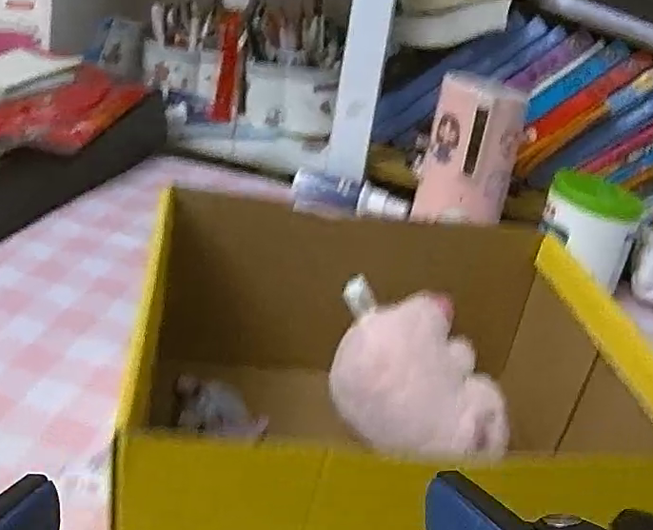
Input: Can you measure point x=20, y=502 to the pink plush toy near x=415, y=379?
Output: ~0.270 metres
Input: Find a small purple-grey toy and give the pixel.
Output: x=214, y=404
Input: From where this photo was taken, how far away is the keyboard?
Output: Not in frame
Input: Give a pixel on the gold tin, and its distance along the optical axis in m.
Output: Gold tin not visible
